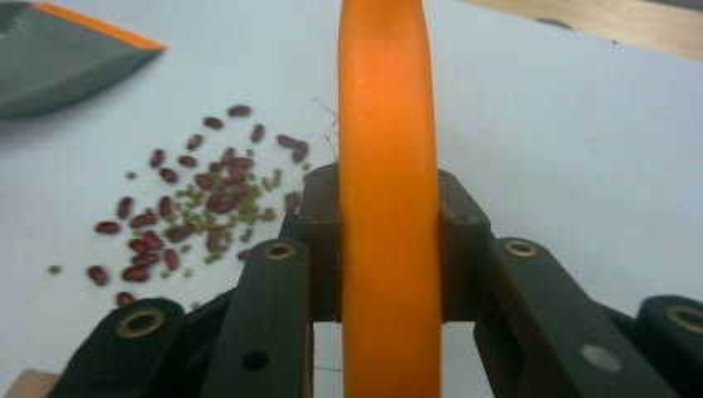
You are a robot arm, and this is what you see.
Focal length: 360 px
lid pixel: Not in this picture
closer: the handle @ (390, 166) or the surface at (523, 171): handle @ (390, 166)
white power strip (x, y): White power strip not visible
dustpan (x, y): (58, 57)
